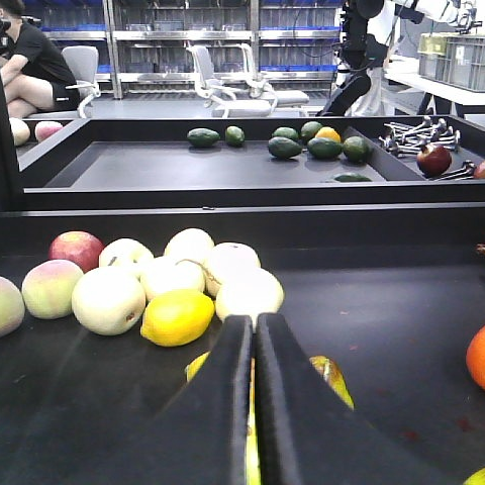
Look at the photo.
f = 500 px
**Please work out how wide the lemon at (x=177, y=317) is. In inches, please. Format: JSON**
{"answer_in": 3.2}

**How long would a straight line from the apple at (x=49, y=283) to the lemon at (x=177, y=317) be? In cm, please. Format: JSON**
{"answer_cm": 18.3}

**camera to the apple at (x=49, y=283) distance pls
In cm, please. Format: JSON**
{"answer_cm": 63.5}

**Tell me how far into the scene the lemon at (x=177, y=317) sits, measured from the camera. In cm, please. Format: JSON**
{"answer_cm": 57.7}

